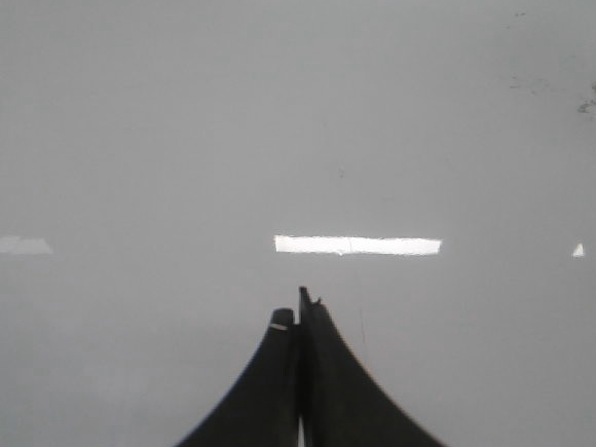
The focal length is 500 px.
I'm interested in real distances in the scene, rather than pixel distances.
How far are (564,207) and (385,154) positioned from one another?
0.434 ft

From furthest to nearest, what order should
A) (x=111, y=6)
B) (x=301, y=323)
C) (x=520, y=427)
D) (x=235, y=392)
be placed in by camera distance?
(x=111, y=6)
(x=520, y=427)
(x=301, y=323)
(x=235, y=392)

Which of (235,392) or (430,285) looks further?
(430,285)

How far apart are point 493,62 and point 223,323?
279 mm

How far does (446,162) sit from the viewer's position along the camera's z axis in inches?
14.76

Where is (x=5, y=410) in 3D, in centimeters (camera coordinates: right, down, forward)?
(-20.7, 13.2, 36.3)

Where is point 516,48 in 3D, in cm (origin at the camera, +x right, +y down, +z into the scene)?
(16.5, -13.2, 38.3)

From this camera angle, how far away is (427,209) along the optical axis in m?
0.37

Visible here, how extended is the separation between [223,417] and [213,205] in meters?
0.31

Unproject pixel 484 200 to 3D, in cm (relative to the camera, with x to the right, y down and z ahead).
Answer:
(13.6, -1.7, 37.1)

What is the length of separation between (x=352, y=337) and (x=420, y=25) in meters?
0.24

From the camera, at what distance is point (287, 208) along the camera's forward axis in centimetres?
37.4

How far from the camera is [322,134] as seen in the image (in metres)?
0.38

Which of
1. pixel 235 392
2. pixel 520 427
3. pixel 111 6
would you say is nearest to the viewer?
pixel 235 392

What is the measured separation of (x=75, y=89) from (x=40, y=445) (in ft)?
0.85

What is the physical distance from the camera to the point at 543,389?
13.94 inches

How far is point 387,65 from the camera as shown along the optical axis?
0.39 m

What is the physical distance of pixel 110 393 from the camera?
1.188 feet

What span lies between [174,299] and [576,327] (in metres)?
0.28

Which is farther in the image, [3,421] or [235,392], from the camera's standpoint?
[3,421]

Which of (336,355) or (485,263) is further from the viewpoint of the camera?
(485,263)

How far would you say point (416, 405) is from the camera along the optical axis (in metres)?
0.36

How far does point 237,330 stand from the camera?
365mm
